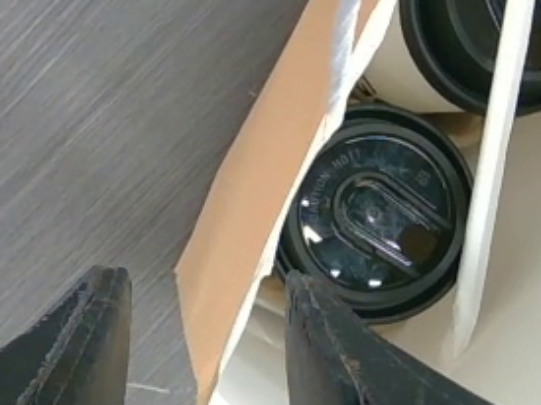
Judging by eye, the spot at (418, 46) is 30.5 cm from the camera.
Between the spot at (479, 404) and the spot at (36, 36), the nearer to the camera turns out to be the spot at (479, 404).
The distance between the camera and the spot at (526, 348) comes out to 28.6 cm.
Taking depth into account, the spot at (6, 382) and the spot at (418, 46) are 24.9 cm apart.
